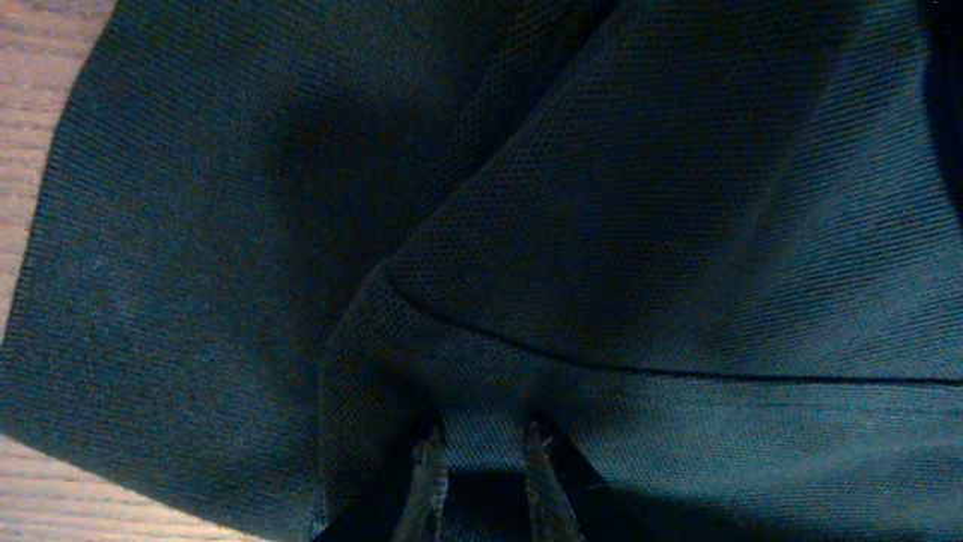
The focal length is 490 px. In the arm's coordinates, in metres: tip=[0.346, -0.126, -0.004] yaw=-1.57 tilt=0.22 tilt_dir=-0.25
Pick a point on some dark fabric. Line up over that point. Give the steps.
Dark fabric: at (583, 211)
Where the gripper would land: (479, 440)
Gap right in the image: about 0.018 m
Gap up in the image: about 0.045 m
Image right, in the arm's axes = (cos(yaw), sin(yaw)) = (cos(-1.57), sin(-1.57)) = (0.001, -1.000)
Image up, in the arm's axes = (-sin(yaw), cos(yaw)) = (1.000, 0.001)
Move = gap right * image right + gap up * image up = 0.018 * (0.001, -1.000) + 0.045 * (1.000, 0.001) = (0.045, -0.018) m
Goal = tip + move = (0.346, -0.126) + (0.045, -0.018) = (0.391, -0.144) m
Length of the move = sqrt(0.045^2 + (-0.018)^2) = 0.048 m
Already lined up (within 0.02 m)? 0.048 >= 0.02, so no
